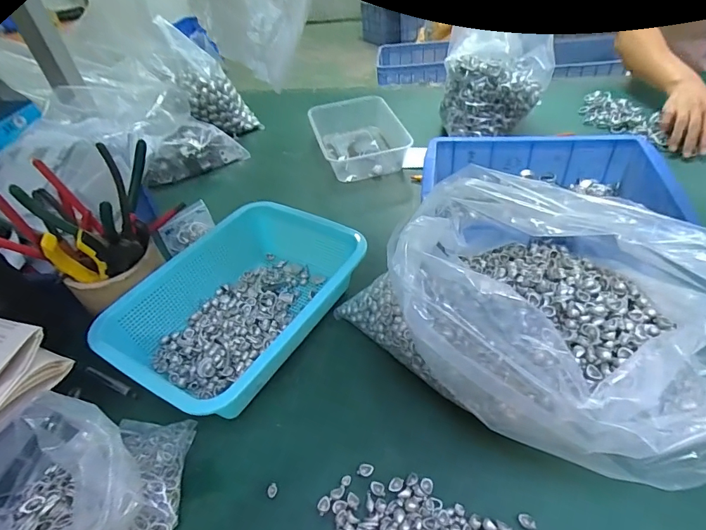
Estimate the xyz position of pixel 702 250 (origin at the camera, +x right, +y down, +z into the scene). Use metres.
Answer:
(0.254, -0.010, 0.300)

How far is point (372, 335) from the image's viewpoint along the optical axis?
45.8 centimetres

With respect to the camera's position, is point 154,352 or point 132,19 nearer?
point 154,352

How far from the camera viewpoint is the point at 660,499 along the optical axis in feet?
1.087

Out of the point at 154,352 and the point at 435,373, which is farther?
the point at 154,352

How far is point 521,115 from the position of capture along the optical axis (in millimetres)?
722

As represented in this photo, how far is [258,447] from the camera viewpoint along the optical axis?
15.63 inches

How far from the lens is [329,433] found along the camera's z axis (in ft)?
1.332

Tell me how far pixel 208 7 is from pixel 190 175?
597mm

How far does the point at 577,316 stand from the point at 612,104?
630 mm

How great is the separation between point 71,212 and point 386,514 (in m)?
0.443

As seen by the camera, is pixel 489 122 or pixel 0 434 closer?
pixel 0 434

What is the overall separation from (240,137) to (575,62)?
76.9 cm

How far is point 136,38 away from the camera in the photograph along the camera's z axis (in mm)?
700

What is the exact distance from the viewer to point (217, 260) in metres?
0.541

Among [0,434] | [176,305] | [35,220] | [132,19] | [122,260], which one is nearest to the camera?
[0,434]

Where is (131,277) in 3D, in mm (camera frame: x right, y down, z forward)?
(-242, 15, 472)

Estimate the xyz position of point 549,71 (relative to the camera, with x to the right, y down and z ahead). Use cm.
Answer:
(33.1, -32.6, 71.7)

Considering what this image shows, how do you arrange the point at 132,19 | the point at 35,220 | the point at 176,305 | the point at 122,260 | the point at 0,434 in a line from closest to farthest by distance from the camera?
1. the point at 0,434
2. the point at 35,220
3. the point at 122,260
4. the point at 176,305
5. the point at 132,19

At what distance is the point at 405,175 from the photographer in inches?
28.01

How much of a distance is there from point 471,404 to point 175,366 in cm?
31.4

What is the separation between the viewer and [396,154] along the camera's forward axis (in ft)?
2.484

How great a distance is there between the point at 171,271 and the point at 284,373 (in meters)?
0.181
